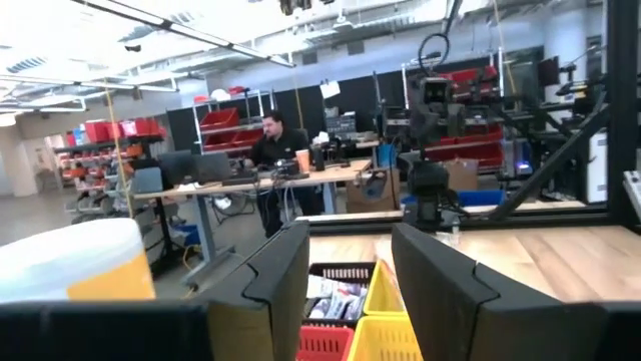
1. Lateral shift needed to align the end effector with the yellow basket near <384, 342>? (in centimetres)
right by 5.7
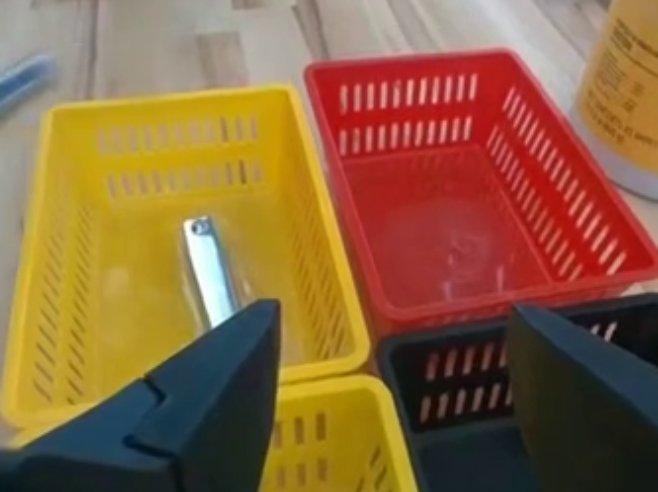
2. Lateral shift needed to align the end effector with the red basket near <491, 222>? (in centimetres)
right by 6.2
